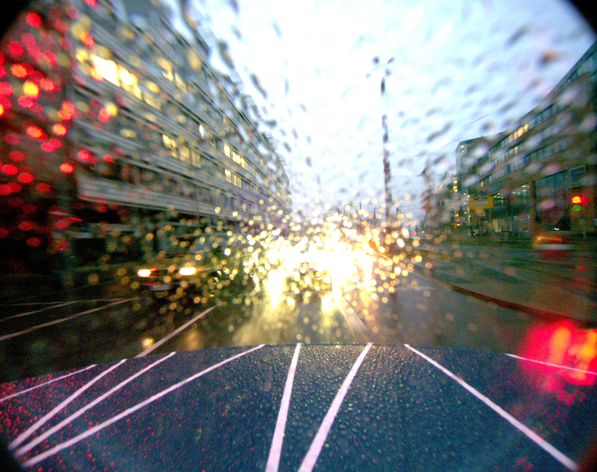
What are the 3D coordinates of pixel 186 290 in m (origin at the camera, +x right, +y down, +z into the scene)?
(-2.71, 1.26, 5.03)

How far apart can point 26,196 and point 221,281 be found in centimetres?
1336

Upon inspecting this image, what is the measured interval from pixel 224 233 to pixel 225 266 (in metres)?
22.2

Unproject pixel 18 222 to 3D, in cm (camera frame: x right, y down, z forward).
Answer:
(-1758, -101, 1310)

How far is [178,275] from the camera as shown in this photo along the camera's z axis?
5.13 metres

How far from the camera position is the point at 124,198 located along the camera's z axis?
1400 cm

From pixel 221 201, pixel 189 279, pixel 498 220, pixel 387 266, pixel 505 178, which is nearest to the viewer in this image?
pixel 189 279

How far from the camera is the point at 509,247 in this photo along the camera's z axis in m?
19.4

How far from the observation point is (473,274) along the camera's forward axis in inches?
313

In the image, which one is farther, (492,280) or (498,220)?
(498,220)

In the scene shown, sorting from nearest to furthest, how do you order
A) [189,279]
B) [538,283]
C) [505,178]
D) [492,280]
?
[538,283], [189,279], [492,280], [505,178]

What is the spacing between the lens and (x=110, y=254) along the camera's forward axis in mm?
15003

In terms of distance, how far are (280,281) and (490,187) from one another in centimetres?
6920

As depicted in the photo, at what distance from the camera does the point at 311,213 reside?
7965 millimetres

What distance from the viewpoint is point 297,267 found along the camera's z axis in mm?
7071

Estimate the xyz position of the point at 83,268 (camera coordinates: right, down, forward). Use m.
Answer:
(-14.08, 1.93, 13.63)

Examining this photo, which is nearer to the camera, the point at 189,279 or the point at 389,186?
the point at 189,279

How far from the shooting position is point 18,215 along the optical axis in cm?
1320

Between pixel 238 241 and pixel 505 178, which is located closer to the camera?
pixel 238 241

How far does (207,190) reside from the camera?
2276 cm

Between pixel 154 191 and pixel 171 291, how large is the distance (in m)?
14.5

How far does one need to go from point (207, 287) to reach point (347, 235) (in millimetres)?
28994

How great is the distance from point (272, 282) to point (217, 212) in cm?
1782
